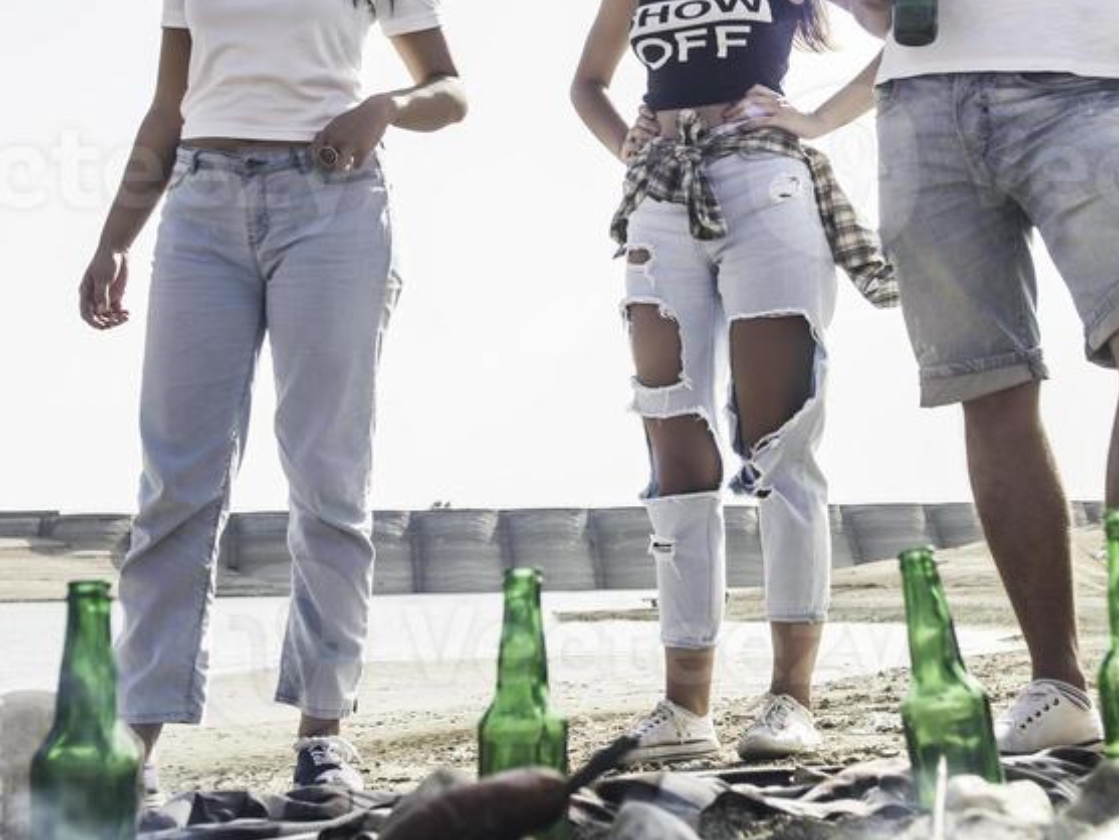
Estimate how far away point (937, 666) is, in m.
2.426
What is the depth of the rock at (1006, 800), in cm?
220.7
